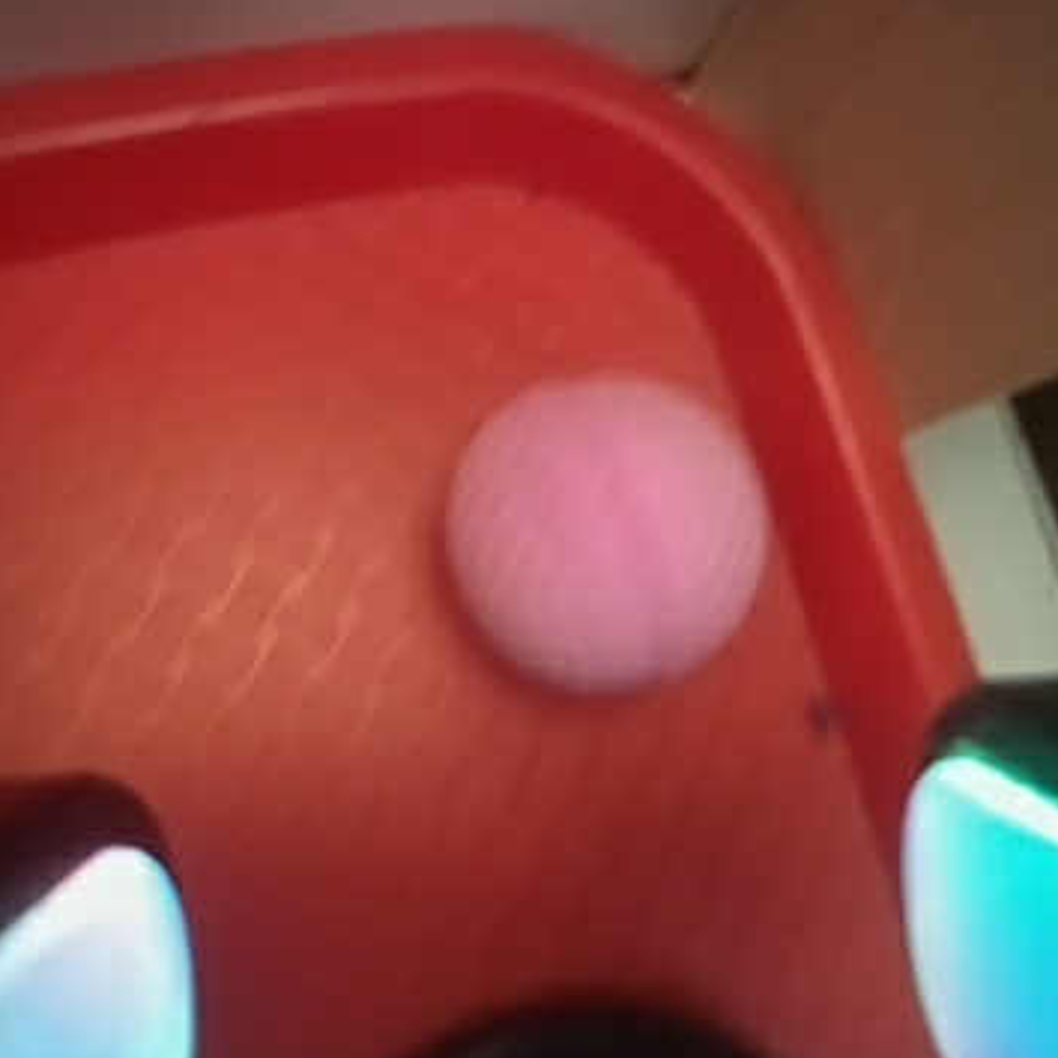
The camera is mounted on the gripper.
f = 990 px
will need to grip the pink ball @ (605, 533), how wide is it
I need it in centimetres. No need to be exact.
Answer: 4 centimetres
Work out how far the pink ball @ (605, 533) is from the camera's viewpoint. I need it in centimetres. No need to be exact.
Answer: 12 centimetres
